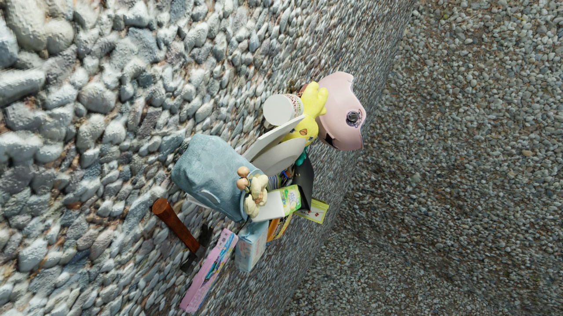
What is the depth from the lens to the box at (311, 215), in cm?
160.6
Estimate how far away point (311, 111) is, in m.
1.058
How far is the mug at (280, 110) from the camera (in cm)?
100.7
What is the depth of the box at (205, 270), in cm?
111.0
